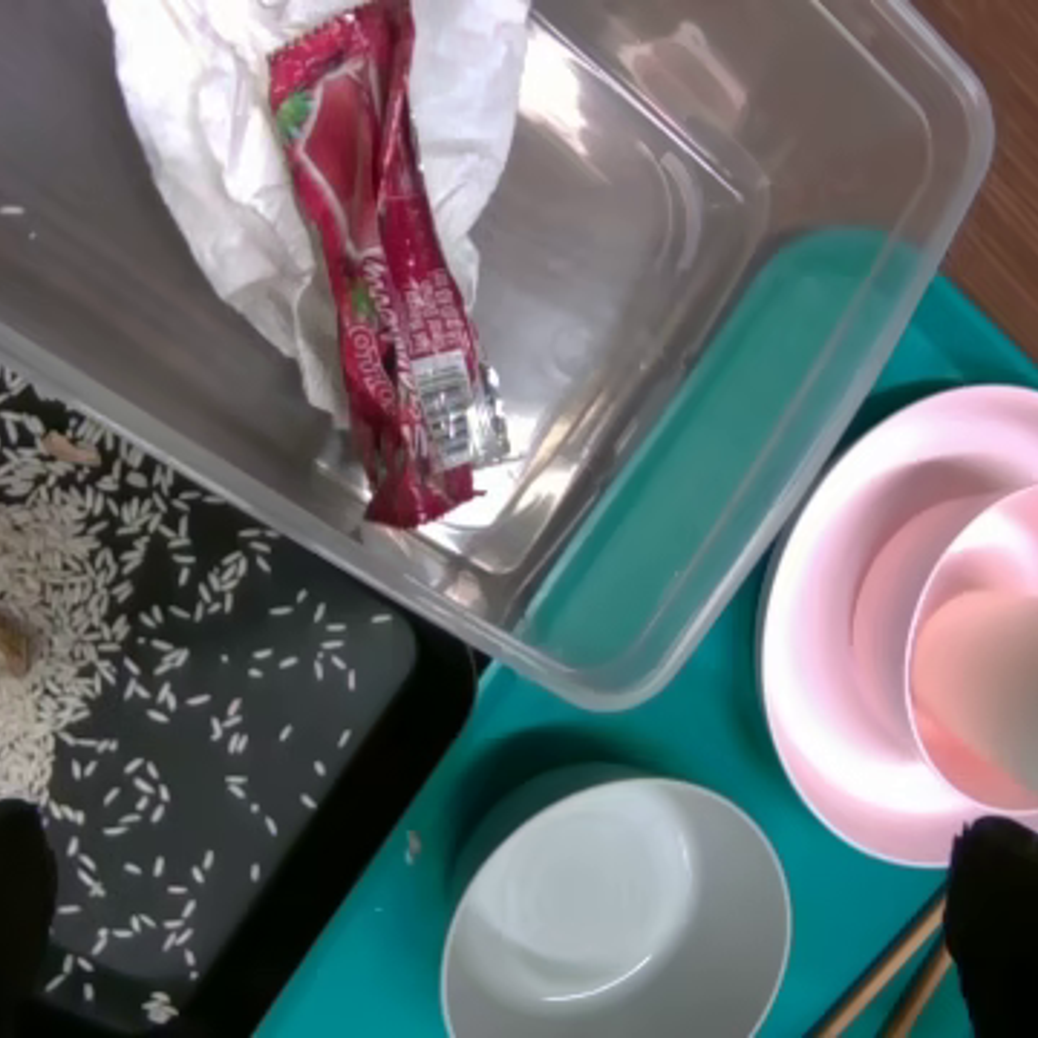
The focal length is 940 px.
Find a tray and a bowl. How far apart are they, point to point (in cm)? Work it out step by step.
Tray: pixel (364, 981), depth: about 32.6 cm
Bowl: pixel (621, 924), depth: about 34.5 cm
Gap in the image plane: about 9.3 cm
Depth gap = 34.5 - 32.6 = 1.9 cm
Distance = sqrt(gap in the image plane^2 + depth gap^2) = sqrt(9.3^2 + 1.9^2) = 9.5 cm
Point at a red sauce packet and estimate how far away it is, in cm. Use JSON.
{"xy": [422, 405], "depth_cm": 26.7}
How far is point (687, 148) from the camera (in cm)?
31.7
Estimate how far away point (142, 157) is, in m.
0.27
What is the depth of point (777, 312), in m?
0.31
